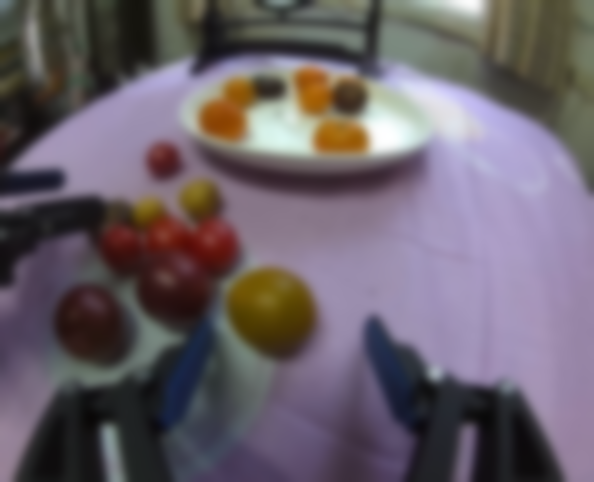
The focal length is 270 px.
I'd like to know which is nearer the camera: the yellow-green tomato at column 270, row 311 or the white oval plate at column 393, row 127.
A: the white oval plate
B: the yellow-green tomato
B: the yellow-green tomato
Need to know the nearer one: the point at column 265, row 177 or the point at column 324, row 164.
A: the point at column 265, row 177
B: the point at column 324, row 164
B: the point at column 324, row 164
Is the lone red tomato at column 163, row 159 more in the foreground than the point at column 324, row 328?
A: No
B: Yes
A: No
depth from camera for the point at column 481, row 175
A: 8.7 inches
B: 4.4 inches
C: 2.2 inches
A: 8.7 inches
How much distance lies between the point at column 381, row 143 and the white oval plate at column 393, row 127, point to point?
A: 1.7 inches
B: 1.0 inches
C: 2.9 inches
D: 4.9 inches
A: 1.7 inches
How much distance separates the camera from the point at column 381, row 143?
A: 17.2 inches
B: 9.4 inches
B: 9.4 inches
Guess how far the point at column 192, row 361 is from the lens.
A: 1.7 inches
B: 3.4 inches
B: 3.4 inches
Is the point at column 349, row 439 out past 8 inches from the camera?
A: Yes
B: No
B: No
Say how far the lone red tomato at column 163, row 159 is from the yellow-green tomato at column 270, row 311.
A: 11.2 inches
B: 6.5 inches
B: 6.5 inches
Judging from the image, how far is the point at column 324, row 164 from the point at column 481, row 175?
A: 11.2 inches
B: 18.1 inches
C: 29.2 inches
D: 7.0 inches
D: 7.0 inches
